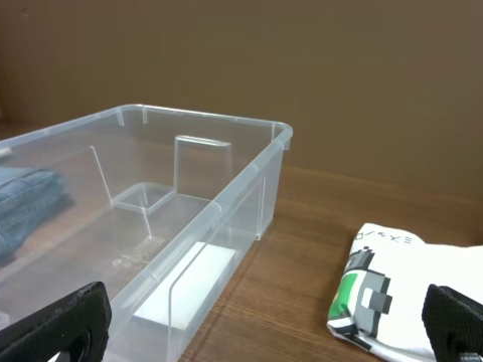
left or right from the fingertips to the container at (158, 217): left
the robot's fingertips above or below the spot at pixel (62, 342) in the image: above
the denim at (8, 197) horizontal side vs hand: left
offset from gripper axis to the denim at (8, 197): left: 297 mm, down: 95 mm
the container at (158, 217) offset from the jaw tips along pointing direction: 323 mm
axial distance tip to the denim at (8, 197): 244 mm
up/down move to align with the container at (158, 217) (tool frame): down: 168 mm
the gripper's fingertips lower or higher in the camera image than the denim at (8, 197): lower
